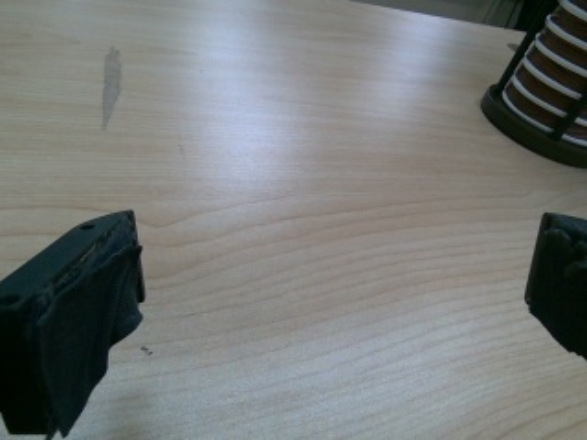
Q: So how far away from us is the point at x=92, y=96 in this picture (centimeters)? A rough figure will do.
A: 21cm
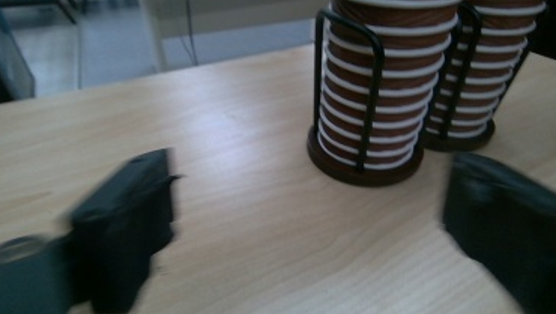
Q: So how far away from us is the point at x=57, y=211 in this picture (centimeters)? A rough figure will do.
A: 26cm
